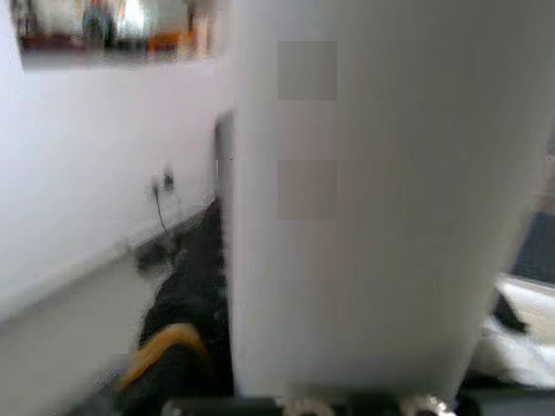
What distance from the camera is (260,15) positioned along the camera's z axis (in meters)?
0.050

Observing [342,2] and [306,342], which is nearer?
[342,2]

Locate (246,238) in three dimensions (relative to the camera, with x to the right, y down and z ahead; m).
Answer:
(-0.005, 0.005, 0.065)

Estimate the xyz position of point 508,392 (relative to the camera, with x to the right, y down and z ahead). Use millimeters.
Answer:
(37, 29, 60)

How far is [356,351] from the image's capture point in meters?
0.064

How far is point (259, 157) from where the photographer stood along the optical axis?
2.25 inches

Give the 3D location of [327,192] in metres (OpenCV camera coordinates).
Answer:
(0.007, -0.002, 0.053)

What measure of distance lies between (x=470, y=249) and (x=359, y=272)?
0.017 m

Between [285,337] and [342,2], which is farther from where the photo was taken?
[285,337]

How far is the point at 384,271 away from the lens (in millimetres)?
57

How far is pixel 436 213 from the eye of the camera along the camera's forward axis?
53 millimetres

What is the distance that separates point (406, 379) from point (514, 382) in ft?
0.059

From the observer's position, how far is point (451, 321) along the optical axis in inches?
2.49

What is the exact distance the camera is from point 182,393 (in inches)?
2.60

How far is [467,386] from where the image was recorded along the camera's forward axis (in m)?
0.071

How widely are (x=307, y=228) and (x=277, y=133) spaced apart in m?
0.015

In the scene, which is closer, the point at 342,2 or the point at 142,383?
the point at 342,2

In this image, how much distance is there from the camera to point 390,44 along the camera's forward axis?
4.4cm

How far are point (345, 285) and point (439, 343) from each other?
0.021 m

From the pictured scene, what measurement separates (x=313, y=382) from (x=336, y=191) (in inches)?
1.47

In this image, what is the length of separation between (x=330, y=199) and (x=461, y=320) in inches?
1.30
